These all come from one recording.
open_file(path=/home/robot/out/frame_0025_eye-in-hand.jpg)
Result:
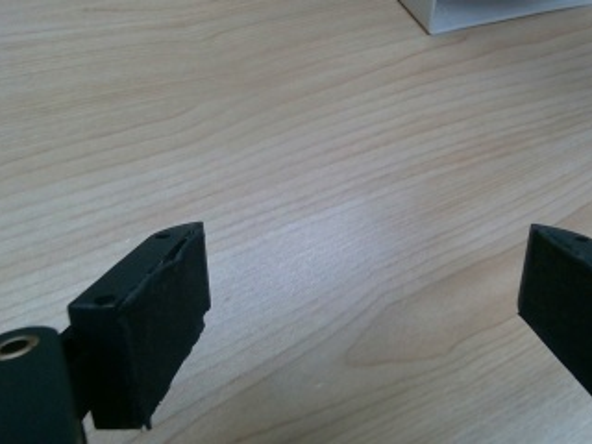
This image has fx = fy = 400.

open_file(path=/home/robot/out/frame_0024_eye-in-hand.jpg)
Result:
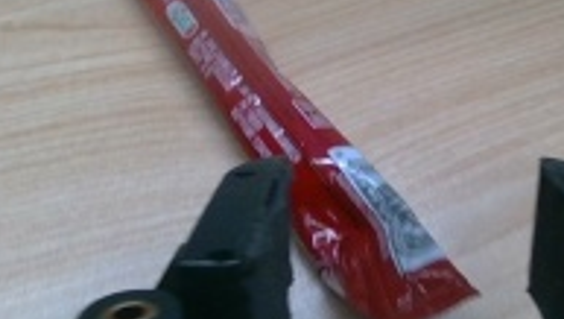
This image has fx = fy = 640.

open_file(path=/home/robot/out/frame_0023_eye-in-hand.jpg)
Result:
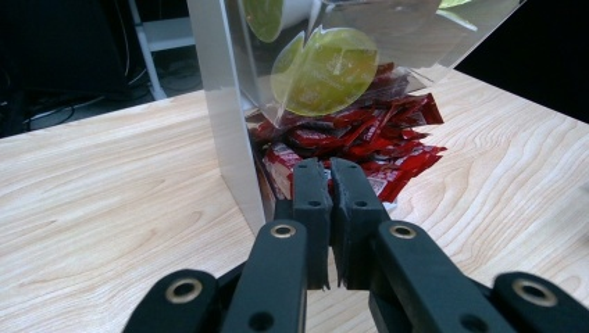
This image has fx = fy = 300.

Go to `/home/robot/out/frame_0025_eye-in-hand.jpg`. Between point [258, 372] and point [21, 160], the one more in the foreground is point [258, 372].
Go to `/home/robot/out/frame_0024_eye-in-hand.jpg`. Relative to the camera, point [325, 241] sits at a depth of 131 mm.
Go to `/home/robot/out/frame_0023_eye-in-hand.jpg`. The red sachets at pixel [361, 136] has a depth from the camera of 187 mm.
